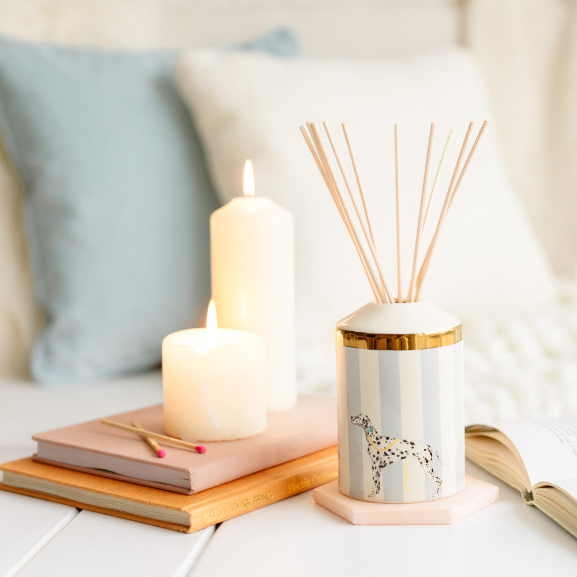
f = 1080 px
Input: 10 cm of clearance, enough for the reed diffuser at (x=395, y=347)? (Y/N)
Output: Y.
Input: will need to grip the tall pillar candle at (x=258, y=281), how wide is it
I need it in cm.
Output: 6
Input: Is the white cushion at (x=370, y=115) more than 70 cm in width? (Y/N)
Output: N.
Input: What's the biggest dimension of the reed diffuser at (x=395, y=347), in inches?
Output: 9
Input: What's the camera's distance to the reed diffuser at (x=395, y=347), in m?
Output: 0.67
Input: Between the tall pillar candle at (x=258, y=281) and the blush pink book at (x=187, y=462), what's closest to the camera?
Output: blush pink book
